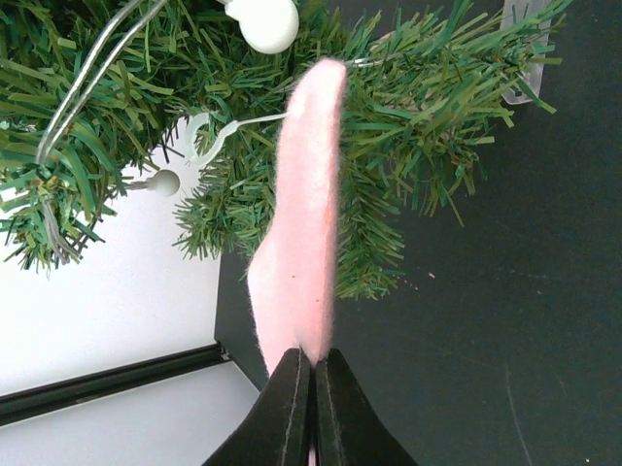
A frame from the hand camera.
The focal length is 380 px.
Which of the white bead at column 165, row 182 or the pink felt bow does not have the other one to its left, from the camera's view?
the white bead

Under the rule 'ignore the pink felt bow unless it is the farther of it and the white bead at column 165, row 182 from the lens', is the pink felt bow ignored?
yes

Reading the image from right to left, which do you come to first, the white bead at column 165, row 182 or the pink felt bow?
the pink felt bow

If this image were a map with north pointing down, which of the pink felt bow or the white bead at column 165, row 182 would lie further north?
the pink felt bow

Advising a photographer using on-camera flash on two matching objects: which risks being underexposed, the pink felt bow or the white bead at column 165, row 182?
the white bead

